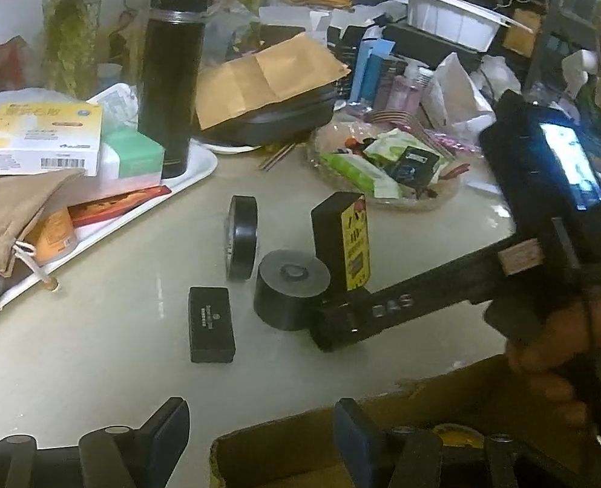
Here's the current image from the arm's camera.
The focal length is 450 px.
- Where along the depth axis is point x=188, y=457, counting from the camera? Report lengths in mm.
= 254
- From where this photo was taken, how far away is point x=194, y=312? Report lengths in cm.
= 33.5
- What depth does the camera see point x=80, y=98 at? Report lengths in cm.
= 49.0
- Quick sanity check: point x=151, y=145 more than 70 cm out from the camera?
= no
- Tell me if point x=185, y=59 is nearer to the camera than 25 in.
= yes
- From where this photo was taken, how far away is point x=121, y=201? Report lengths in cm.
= 44.4
